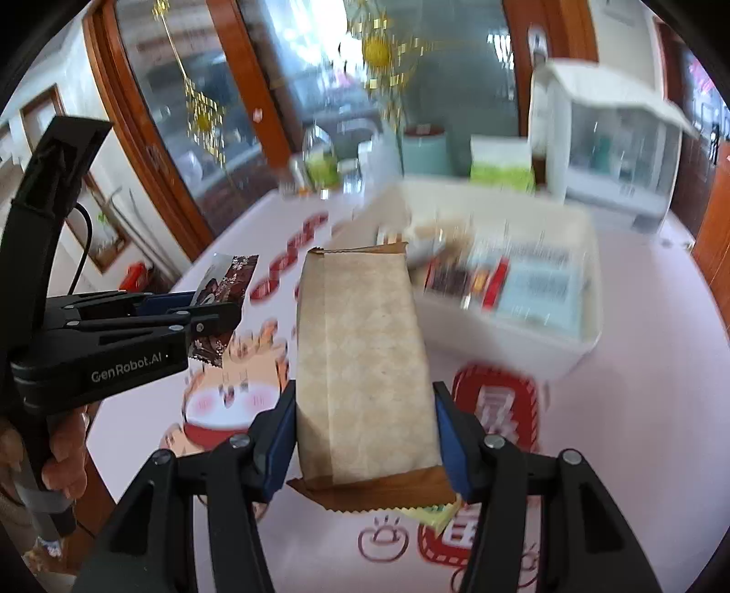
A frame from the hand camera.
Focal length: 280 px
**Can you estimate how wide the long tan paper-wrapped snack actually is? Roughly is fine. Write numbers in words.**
Five centimetres.

